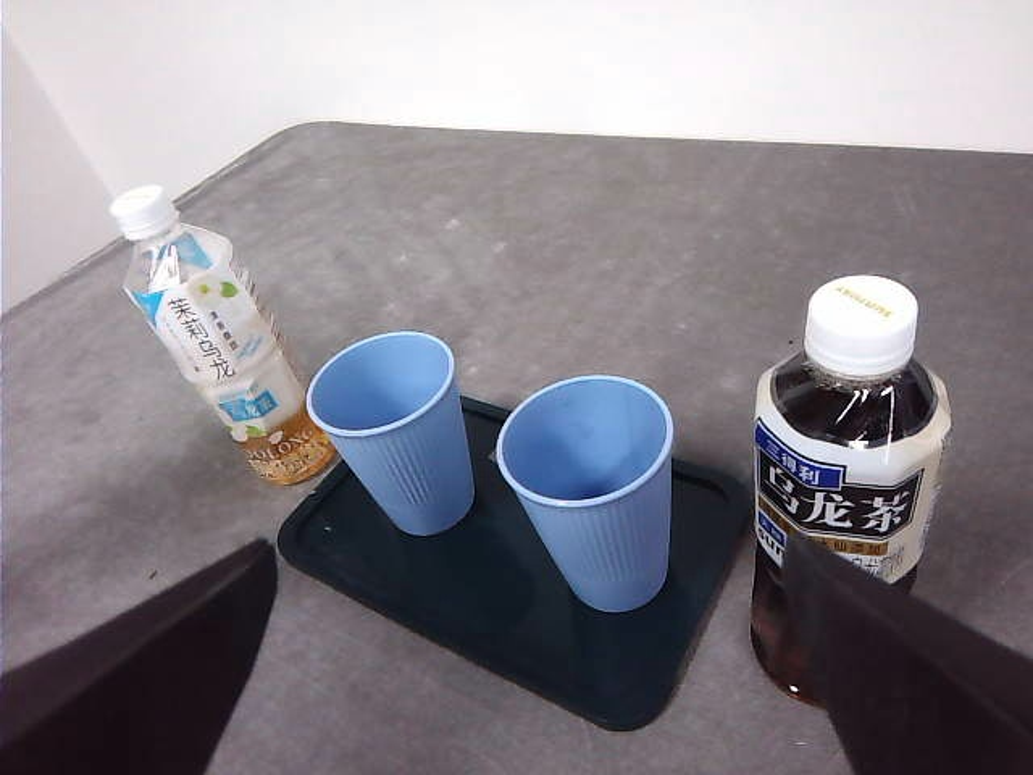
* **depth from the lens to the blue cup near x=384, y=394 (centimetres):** 44.0
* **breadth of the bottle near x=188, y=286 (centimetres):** 5.6
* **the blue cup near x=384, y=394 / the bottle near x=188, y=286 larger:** bottle
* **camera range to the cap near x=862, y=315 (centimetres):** 21.9
